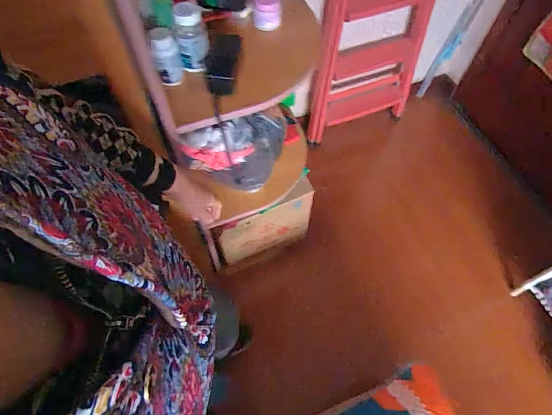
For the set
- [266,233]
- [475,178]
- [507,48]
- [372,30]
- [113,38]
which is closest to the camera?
[113,38]

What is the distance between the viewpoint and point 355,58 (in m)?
1.489

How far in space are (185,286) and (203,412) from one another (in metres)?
0.101

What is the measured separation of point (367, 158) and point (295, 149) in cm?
104.1

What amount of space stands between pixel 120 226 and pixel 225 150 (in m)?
0.752

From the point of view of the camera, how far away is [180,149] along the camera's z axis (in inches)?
36.40

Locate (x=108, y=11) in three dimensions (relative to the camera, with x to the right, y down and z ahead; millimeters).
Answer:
(-219, -255, 463)

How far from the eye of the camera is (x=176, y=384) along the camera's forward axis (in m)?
0.258

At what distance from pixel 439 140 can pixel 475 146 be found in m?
0.184

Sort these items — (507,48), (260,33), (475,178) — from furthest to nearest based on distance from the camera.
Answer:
1. (475,178)
2. (507,48)
3. (260,33)

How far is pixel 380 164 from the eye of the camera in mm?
2127

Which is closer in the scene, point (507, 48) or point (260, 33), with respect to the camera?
point (260, 33)

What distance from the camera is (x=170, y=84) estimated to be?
73.1 cm

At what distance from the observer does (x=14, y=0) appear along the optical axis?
45.8cm

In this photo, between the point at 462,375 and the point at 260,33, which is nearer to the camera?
the point at 260,33

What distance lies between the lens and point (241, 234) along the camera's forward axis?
3.888 feet

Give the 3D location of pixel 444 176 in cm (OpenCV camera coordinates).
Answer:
(91.3, -16.9, 198.6)

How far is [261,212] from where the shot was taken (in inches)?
43.96

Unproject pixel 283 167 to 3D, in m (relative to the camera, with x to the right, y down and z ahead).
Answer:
(0.024, -0.129, 1.149)

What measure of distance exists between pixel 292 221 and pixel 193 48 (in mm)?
711

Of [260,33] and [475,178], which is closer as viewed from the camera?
[260,33]

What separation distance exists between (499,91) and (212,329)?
6.364 feet

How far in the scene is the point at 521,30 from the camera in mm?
1562
